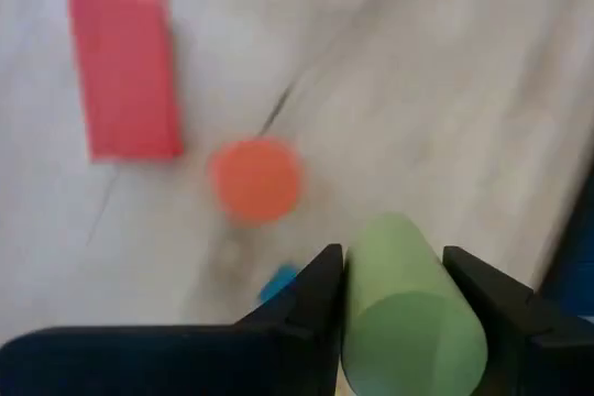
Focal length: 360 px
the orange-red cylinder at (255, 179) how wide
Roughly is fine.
About 3 centimeters.
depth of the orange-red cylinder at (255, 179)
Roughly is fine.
About 12 centimeters.
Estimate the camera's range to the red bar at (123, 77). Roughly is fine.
About 13 centimeters.
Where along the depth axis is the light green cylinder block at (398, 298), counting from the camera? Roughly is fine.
About 7 centimeters.
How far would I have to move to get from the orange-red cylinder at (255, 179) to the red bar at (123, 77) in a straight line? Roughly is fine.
About 6 centimeters.
